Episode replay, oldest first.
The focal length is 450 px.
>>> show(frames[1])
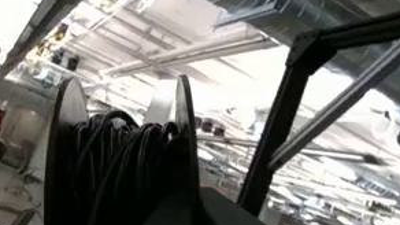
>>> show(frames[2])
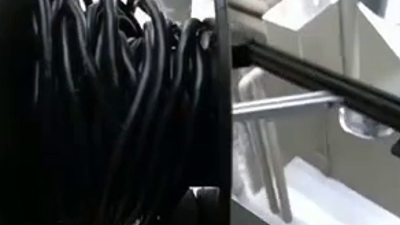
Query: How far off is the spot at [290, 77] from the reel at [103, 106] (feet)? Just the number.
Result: 2.0
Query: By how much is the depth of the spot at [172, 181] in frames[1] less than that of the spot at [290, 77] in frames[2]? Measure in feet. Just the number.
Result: 1.8
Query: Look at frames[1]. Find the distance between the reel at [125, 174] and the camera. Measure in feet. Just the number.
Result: 0.4
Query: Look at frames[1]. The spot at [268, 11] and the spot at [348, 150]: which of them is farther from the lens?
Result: spot at [348, 150]
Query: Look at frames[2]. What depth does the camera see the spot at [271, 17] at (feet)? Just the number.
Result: 7.1
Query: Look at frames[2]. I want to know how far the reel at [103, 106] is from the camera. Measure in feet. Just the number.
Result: 0.3
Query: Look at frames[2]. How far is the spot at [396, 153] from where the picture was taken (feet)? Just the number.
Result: 1.8
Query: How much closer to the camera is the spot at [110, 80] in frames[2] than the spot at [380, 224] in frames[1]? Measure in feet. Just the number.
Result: 15.0
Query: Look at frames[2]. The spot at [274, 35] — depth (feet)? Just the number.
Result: 7.1
